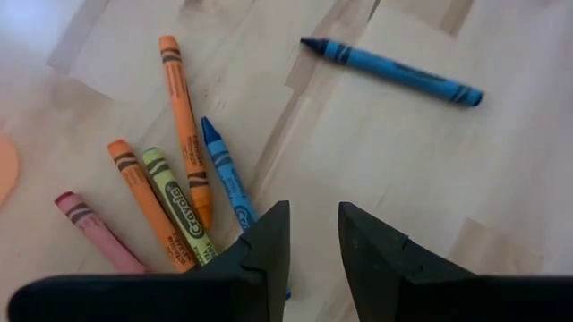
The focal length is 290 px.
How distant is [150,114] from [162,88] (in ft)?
0.045

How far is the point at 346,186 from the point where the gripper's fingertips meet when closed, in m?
0.036

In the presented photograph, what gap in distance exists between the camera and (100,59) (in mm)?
141

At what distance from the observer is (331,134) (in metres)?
0.141

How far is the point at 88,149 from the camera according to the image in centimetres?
13.7

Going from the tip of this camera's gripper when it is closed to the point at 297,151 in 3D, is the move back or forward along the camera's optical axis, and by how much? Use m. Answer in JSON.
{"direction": "forward", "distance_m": 0.031}

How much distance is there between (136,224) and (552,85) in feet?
0.713

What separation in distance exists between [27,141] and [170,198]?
0.251ft

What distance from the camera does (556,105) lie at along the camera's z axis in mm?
145

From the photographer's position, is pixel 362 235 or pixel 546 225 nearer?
pixel 362 235

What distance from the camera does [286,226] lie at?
8.3 centimetres

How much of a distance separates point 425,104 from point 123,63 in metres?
0.151

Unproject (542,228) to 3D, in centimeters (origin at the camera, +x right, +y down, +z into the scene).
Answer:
(12.4, 3.2, 14.1)

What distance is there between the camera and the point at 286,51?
144 mm

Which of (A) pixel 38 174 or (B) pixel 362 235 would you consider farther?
(A) pixel 38 174

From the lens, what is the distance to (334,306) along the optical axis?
0.443ft

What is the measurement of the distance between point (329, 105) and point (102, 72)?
112mm

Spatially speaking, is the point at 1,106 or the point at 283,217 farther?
the point at 1,106

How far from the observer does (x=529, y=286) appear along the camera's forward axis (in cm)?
3.5

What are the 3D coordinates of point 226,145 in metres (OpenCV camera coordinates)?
(-0.030, -0.009, 0.139)

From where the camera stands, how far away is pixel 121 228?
0.443 ft

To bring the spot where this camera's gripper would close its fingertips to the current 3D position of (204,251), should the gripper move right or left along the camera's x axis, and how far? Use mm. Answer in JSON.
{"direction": "left", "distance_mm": 48}

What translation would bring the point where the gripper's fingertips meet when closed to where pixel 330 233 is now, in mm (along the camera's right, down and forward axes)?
(10, 14, 28)

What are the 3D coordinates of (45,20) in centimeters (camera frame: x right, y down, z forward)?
(-12.0, -7.1, 14.1)

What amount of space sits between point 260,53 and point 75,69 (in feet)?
0.298
